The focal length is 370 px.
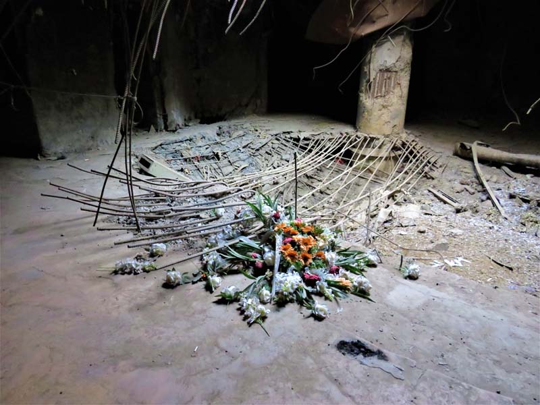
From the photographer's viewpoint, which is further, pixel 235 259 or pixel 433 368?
pixel 235 259

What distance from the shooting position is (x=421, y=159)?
12.8 ft

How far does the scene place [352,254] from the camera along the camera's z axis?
1.80 m

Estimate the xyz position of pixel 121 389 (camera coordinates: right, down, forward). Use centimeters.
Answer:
(-39, 50, 97)

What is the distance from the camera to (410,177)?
142 inches

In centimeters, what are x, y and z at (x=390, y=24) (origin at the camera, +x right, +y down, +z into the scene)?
(128, -188, 388)

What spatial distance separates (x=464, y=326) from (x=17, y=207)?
2521 millimetres

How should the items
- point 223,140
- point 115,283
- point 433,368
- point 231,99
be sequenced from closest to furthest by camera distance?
point 433,368, point 115,283, point 223,140, point 231,99

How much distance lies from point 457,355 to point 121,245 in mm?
1525

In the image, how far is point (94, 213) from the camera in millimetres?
2199

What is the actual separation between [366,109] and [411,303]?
3.21 metres

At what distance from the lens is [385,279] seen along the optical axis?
1711 millimetres

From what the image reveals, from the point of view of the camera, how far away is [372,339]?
1.24 metres

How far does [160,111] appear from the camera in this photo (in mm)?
4438

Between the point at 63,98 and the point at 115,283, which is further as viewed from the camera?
the point at 63,98

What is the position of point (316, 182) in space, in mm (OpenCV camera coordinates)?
(462, -199, 3660)

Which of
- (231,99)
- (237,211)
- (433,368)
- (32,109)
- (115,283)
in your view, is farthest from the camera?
(231,99)

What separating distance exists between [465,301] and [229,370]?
1138 mm

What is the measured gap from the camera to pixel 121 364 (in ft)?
3.47

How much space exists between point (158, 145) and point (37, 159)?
112 cm

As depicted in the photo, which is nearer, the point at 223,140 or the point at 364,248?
the point at 364,248

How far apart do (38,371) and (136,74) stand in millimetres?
3916

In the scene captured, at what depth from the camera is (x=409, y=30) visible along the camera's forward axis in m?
3.93
